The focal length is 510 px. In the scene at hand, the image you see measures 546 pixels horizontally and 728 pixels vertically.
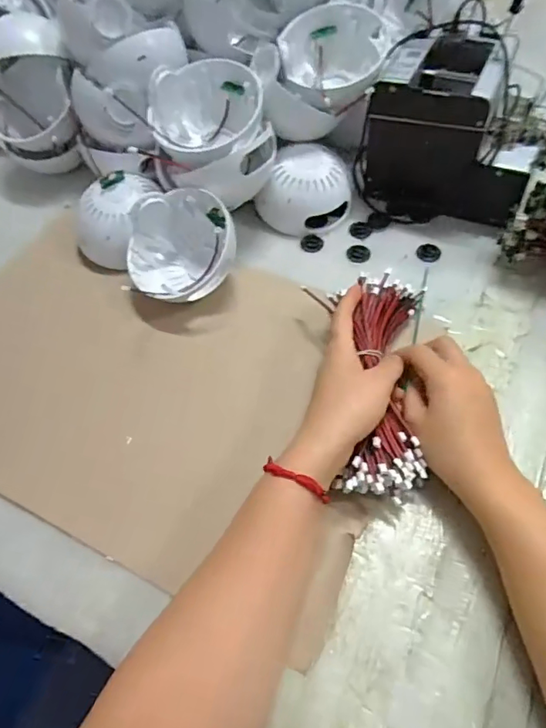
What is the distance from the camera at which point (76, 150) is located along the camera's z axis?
60.5 cm

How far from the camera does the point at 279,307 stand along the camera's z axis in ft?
1.711

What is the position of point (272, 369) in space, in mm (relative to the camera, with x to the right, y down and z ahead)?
(0, 6, 500)

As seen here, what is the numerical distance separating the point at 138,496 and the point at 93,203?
0.309m

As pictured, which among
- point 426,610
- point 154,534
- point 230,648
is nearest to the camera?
point 230,648

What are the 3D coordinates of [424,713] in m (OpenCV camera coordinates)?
(0.099, 0.229, 0.337)

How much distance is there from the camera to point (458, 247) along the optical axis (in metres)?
0.550

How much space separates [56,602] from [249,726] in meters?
0.168

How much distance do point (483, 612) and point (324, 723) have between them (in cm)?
13.3

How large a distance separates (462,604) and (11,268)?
55.9 cm

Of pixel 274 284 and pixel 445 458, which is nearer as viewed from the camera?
pixel 445 458

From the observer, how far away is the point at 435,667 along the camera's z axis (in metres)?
0.350

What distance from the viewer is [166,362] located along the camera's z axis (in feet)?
1.673

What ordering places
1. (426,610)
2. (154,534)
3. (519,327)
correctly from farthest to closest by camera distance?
(519,327) > (154,534) > (426,610)

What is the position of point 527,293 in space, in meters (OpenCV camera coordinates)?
(0.255, -0.071, 0.516)

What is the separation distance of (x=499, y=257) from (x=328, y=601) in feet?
1.238

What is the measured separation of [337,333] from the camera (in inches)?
16.83

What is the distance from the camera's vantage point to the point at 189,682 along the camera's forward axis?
12.59 inches

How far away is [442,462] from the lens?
0.379 m

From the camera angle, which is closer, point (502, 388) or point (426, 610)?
point (426, 610)

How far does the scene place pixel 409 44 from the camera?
1.749ft

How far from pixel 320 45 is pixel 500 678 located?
61.1 centimetres
